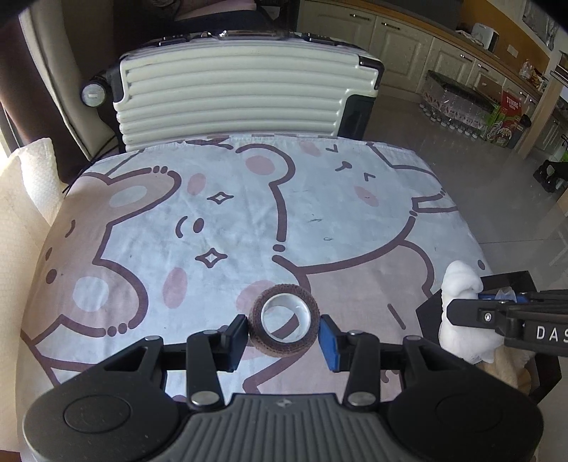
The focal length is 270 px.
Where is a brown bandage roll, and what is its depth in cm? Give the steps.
Location: (293, 297)
Endpoints: (284, 284), (284, 356)
Apparent size = 356 - 284 = 72 px
Real size ≈ 4.2 cm
Distance from the camera = focal length × real size / apparent size = 270 × 4.2 / 72 = 15.8 cm
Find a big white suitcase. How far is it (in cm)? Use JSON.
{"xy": [229, 82], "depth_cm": 36.0}
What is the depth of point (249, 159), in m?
0.414
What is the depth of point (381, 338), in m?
0.270
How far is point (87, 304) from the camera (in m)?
0.258
